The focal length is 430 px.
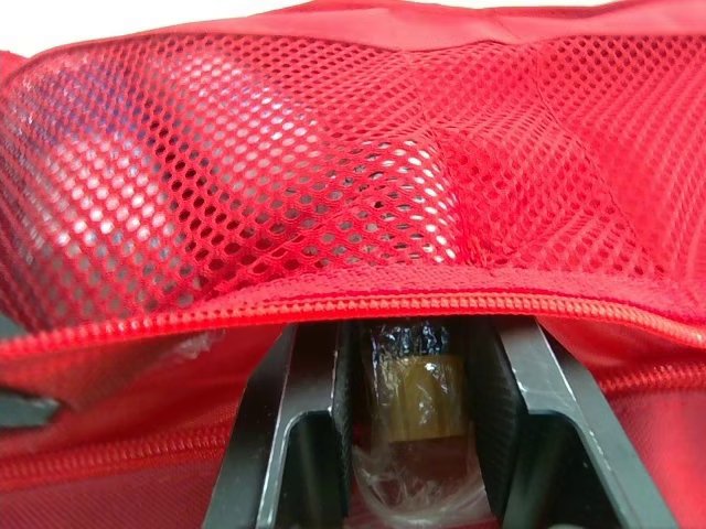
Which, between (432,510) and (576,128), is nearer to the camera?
(432,510)

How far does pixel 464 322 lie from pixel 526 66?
0.102 m

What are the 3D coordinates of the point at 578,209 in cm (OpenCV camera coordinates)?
(5.4, -1.3, 10.4)

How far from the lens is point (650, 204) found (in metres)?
0.107

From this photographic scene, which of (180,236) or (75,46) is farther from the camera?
(75,46)

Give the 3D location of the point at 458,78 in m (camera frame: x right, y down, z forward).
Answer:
(0.031, -0.056, 0.131)

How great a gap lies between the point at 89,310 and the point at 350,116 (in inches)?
2.94

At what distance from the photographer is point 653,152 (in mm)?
117

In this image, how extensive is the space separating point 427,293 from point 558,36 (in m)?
0.129

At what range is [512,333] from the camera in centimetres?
6.6

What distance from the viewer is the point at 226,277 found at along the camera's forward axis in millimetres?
86

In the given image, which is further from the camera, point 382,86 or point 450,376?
point 382,86

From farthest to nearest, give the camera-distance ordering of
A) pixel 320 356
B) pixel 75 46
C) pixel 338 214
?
pixel 75 46, pixel 338 214, pixel 320 356

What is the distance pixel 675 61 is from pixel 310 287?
0.506 feet

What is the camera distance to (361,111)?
0.376 ft

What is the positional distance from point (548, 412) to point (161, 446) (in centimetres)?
7.0

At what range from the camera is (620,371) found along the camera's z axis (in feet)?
0.282

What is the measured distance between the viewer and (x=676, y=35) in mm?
150

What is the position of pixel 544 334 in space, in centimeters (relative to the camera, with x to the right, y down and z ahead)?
(2.9, 1.1, 6.6)

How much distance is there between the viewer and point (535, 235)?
0.096 m

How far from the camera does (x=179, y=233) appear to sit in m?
0.094

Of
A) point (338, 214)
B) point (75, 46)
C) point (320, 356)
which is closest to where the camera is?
point (320, 356)

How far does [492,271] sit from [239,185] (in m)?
0.058
